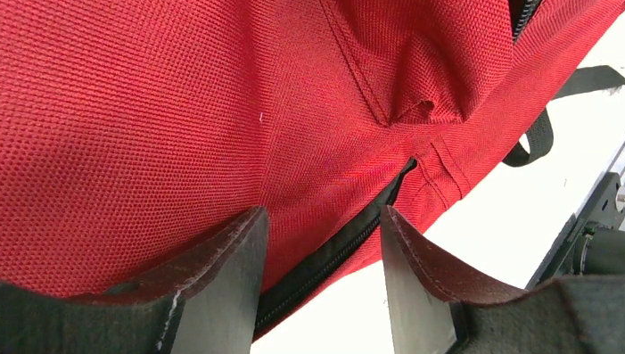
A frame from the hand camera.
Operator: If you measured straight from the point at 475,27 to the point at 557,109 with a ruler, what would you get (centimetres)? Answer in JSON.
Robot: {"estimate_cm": 27.8}
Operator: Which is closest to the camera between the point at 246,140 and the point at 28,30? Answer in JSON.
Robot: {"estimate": "point at 28,30"}
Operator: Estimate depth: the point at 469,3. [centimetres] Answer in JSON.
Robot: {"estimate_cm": 10.7}
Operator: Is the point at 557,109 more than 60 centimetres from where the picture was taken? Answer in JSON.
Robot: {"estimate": false}
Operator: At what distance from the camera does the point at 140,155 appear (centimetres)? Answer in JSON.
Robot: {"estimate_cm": 11.5}
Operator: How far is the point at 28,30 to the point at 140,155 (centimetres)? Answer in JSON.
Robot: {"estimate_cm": 3.9}
